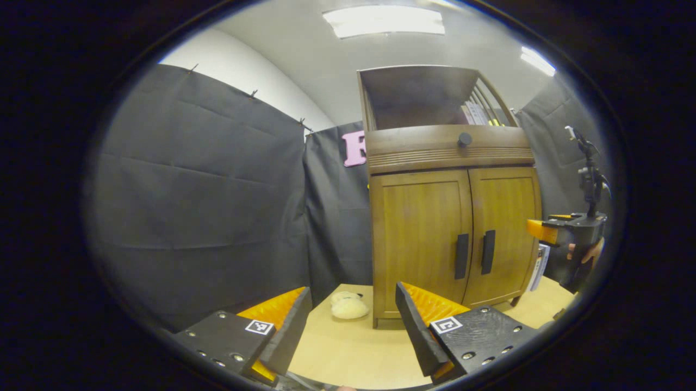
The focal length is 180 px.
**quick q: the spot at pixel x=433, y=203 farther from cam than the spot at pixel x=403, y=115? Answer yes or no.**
No.

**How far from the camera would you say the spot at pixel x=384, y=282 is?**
About 51.0 cm from the camera.

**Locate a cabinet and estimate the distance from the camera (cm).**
x=451, y=216, 46.9 cm

